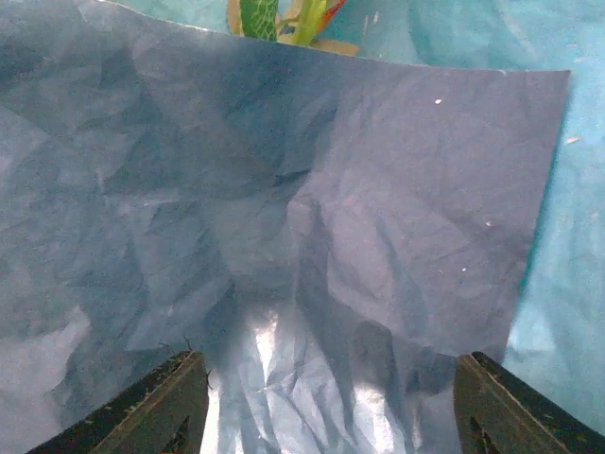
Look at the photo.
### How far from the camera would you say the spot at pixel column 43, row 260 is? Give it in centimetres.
13.5 centimetres

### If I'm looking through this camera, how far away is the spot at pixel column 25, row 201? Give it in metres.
0.133 metres

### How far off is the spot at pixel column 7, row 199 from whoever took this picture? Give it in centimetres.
13.1 centimetres

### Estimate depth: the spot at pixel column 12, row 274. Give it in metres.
0.133 metres

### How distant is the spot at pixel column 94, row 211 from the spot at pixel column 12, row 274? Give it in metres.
0.030 metres

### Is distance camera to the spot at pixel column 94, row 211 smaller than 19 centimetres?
Yes

